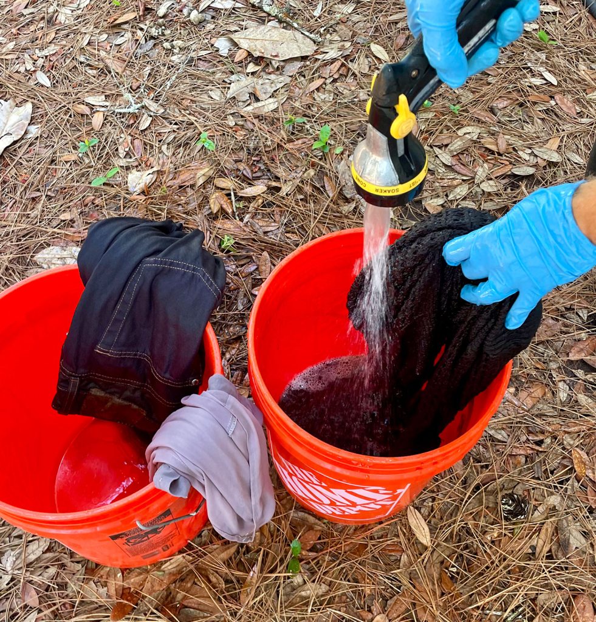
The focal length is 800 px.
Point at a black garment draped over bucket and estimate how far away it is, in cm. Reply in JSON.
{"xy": [416, 351], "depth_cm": 95.6}
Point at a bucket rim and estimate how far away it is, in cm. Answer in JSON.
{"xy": [326, 447], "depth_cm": 81.5}
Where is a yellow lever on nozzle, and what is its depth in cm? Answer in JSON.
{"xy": [403, 119], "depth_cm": 73.9}
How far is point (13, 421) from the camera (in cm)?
101.8
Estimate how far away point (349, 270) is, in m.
1.035
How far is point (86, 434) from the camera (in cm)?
113.4
